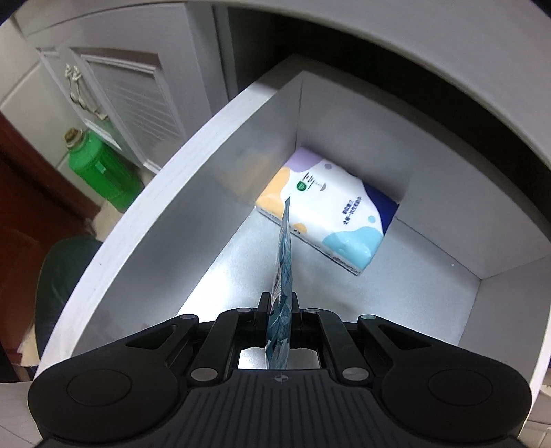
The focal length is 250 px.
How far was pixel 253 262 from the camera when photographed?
20.0cm

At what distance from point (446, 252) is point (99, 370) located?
258 millimetres

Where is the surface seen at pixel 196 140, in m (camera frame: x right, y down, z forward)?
(-0.044, -0.050, 0.122)

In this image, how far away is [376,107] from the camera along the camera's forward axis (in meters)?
0.134

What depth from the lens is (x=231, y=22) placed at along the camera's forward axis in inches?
3.90

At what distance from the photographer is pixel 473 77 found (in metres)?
0.049

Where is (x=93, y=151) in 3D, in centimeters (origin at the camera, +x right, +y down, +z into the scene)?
(-48.1, -22.0, 49.9)

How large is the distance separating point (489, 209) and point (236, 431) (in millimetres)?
189

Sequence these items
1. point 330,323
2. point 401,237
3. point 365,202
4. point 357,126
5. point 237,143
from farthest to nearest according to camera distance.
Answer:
point 401,237, point 365,202, point 357,126, point 237,143, point 330,323

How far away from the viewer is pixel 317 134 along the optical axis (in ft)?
0.607

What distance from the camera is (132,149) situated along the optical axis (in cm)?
37.3

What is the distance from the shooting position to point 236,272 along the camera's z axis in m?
0.197

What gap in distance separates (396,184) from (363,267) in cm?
6.9

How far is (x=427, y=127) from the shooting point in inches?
4.97

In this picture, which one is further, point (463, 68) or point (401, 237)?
point (401, 237)

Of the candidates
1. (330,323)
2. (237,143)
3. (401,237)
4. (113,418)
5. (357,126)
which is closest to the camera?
(113,418)

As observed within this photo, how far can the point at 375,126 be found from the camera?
5.81 inches

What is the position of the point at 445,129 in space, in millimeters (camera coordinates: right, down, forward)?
(102, -67, 125)

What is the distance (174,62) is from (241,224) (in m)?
0.134

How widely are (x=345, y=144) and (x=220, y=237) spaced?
0.116 meters

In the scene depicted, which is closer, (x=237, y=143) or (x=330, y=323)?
(x=330, y=323)

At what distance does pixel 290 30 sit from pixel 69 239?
0.613 m

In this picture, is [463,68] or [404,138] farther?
[404,138]
